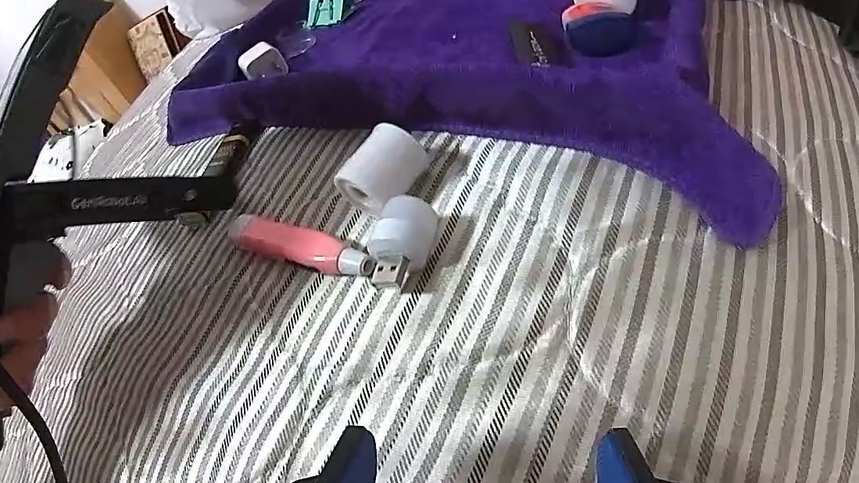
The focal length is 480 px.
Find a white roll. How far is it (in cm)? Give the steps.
Location: (388, 162)
Opposite edges: (353, 204), (410, 135)
Apparent size = sqrt((410 - 353)**2 + (204 - 135)**2) = 89 px
Physical size ~ 3.7 cm
Depth = focal length * physical size / apparent size = 480 * 3.7 / 89 = 20.0 cm
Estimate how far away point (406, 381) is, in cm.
16.1
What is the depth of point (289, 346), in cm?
18.0
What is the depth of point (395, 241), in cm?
16.9
